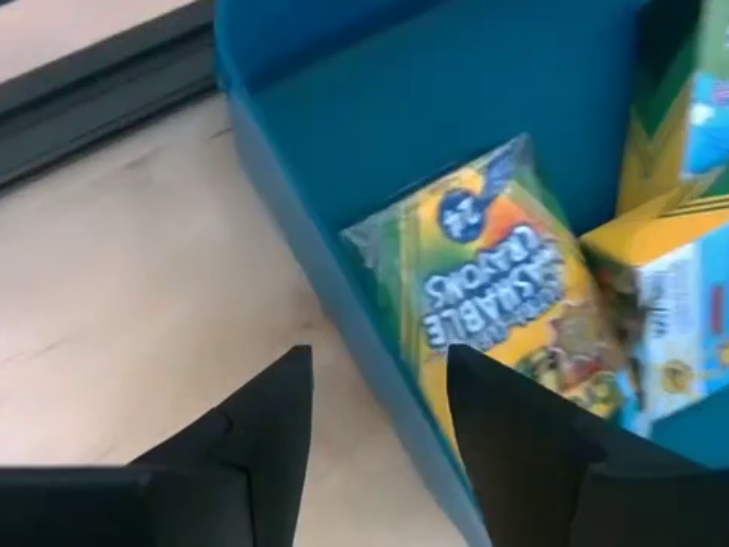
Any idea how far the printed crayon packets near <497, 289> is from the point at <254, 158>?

Roughly 80 mm.

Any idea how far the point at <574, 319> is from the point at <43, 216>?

Roughly 162 mm.

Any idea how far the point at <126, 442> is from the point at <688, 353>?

Roughly 182 mm.

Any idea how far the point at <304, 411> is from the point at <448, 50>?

Roughly 141 mm.

